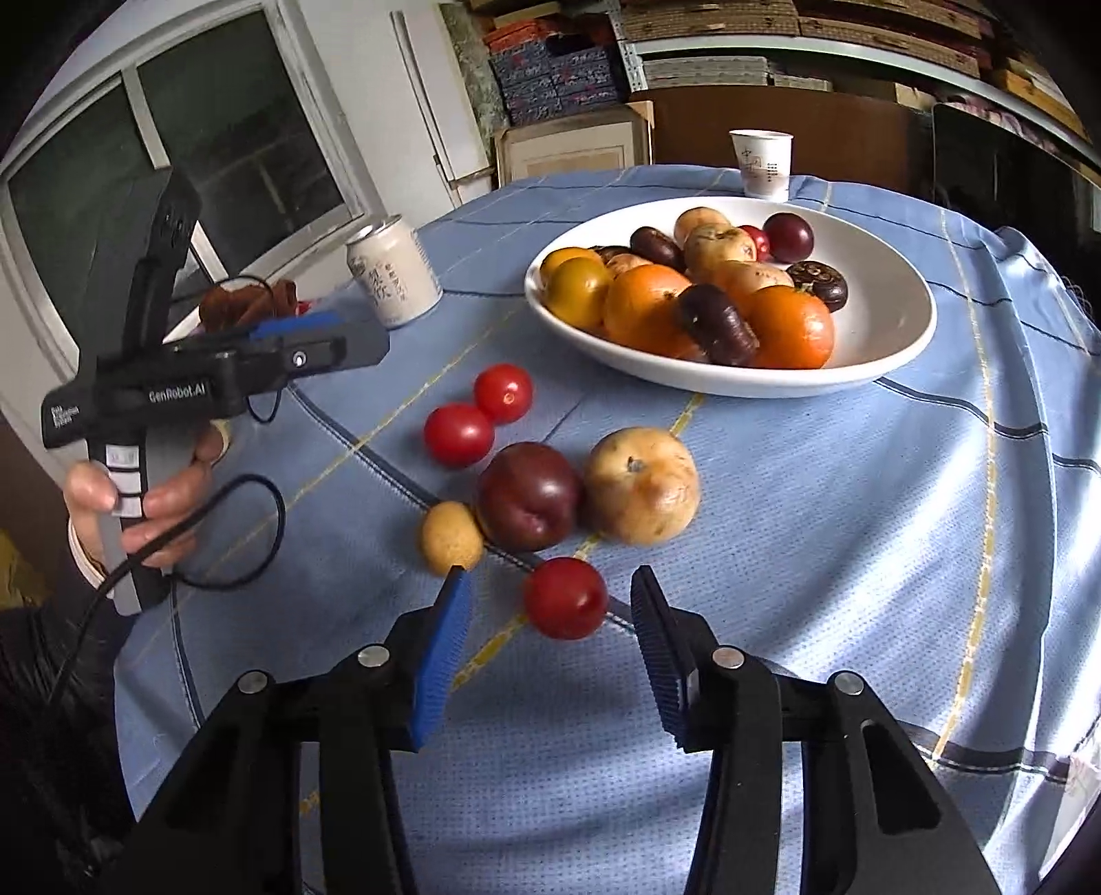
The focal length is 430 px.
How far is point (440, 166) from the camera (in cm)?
124.1
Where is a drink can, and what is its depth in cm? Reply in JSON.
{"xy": [394, 276], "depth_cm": 29.9}
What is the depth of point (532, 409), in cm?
21.6
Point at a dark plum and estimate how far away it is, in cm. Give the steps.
Position in the image: (530, 496)
Edge pixels: (520, 553), (535, 442)
Size in the image = sqrt((535 - 520)^2 + (553 - 442)^2) = 112 px
Actual size ≈ 3.9 cm
Distance = focal length * actual size / size in the image = 430 * 3.9 / 112 = 15.0 cm
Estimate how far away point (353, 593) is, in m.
0.17
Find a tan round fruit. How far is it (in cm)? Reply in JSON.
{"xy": [644, 486], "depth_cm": 13.5}
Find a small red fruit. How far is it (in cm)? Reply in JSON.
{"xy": [566, 597], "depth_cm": 12.3}
